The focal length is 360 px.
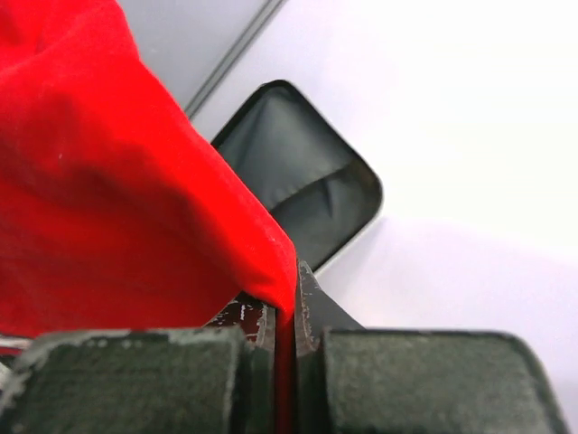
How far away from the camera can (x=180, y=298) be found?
129 millimetres

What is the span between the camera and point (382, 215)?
30.07 inches

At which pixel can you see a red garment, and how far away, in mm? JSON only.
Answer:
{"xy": [107, 182], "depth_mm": 109}

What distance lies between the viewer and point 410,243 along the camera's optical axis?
2.400 ft

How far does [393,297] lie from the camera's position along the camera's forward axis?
2.456 feet

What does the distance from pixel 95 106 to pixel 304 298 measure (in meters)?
0.083

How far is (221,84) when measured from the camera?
1.016m

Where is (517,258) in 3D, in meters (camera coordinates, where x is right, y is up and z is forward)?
(0.404, -0.067, 0.630)

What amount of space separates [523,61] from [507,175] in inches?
8.13

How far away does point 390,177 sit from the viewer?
2.473ft

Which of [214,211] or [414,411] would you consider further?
[214,211]

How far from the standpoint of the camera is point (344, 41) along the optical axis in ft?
2.646

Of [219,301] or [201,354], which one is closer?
[201,354]

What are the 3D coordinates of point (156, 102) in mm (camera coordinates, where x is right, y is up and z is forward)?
(-41, 36, 106)

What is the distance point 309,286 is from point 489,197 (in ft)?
2.155

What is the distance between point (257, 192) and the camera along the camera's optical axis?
0.790 meters

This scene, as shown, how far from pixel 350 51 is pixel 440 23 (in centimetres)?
19.2

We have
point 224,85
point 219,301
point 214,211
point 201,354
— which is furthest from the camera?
point 224,85
